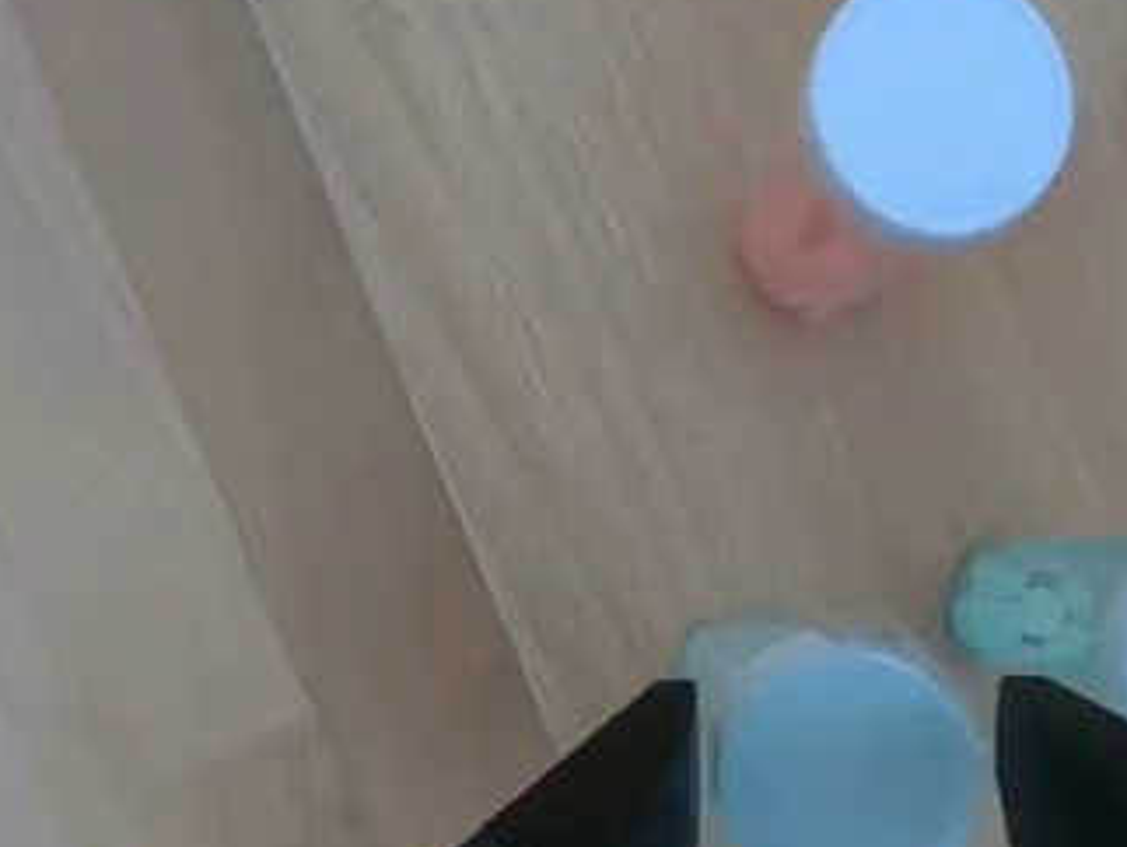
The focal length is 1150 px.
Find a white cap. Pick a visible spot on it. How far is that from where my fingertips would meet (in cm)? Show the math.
Where the fingertips would meet: pixel (848, 743), depth ≈ 10.9 cm
White cap: pixel (939, 99), depth ≈ 11.1 cm
Ahead = object depth - fingertip depth = 11.1 - 10.9 = 0.2 cm
Right of the fingertips ≈ 0.9 cm
Down from the fingertips ≈ -6.2 cm
Distance = √(ahead² + right² + down²) = √(0.2² + 0.9² + (-6.2)²) = 6.3 cm
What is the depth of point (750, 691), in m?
0.11
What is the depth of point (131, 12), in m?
0.20
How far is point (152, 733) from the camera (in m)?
0.20
